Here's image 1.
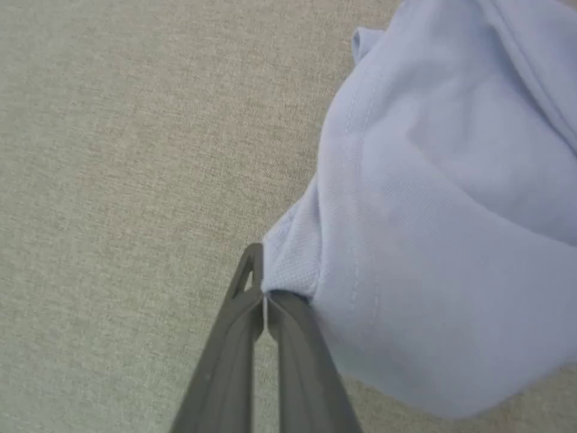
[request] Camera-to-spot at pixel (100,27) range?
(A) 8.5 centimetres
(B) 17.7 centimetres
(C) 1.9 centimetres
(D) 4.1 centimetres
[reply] B
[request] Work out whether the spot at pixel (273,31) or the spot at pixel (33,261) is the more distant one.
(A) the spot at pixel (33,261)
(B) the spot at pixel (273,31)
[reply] B
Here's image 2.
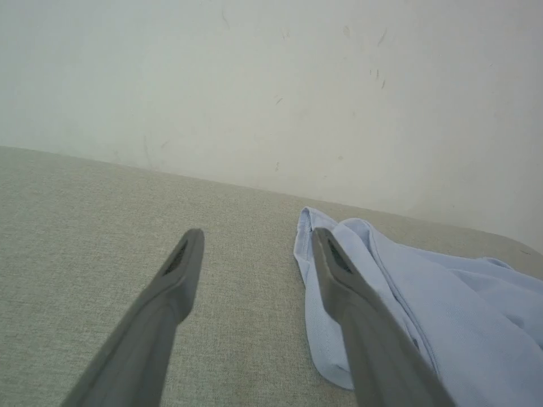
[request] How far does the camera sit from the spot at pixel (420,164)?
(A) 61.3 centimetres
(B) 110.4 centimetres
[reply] A
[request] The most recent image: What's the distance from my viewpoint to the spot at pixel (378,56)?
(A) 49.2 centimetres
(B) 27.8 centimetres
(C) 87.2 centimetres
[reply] A
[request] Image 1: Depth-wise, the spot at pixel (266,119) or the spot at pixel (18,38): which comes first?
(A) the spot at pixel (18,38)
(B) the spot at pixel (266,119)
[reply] B
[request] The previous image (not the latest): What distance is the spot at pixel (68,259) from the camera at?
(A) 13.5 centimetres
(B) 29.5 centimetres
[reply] A
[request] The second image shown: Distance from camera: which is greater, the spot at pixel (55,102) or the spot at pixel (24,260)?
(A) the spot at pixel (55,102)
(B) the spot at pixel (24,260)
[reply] A
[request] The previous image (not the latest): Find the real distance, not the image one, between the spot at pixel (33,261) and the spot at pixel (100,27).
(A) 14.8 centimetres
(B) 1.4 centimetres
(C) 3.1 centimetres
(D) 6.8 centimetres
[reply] A
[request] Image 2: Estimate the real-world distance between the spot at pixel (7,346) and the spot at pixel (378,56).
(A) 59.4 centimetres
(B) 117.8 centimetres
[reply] A
